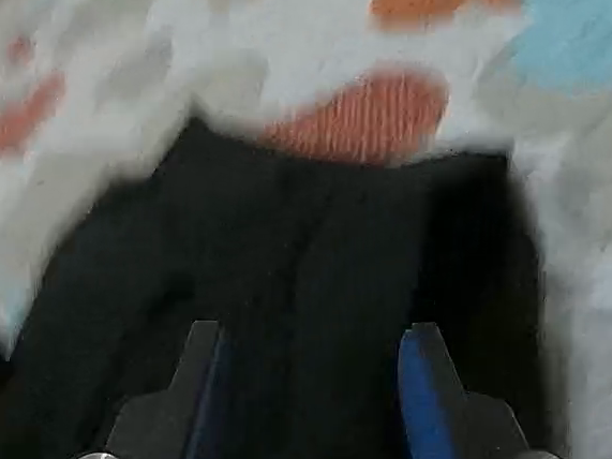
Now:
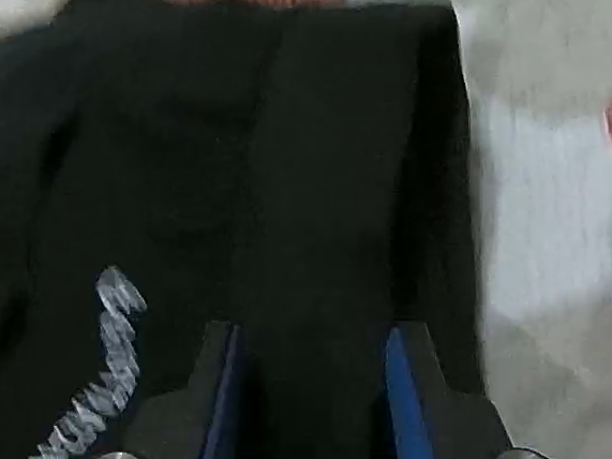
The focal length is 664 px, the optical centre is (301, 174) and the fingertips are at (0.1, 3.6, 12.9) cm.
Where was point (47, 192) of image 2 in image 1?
[152, 330]
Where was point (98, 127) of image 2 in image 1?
[205, 289]
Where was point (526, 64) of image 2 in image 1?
out of view
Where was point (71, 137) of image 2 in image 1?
[179, 298]
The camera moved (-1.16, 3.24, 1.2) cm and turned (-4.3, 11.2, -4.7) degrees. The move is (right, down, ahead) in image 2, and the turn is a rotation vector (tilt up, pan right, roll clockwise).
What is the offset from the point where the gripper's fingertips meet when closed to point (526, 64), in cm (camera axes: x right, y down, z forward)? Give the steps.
Match in image 1: out of view, so can't triangulate
Depth ≈ 20.0 cm
Right of the camera ≈ 7.2 cm
Down from the camera ≈ -3.5 cm
From the fingertips = (right, down, depth) - fingertips = (7.2, -3.5, 20.0) - (0.1, 3.6, 12.9) = (7.1, -7.1, 7.1) cm
Would the fingertips close on that exact spot? no
